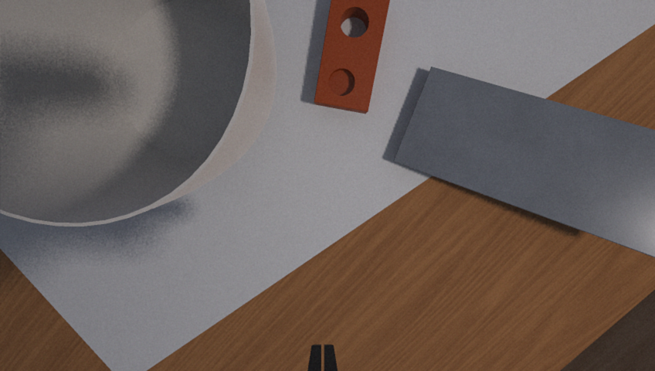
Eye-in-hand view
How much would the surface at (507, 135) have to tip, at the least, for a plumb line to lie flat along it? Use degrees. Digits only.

76

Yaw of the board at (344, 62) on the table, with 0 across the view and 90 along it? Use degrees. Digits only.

80

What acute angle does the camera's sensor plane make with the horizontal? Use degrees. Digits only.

9

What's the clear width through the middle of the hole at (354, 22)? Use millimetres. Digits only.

22

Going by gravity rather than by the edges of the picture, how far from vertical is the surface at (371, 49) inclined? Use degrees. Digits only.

90

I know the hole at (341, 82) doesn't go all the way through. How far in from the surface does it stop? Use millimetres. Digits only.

6

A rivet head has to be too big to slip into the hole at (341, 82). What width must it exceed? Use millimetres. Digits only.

21

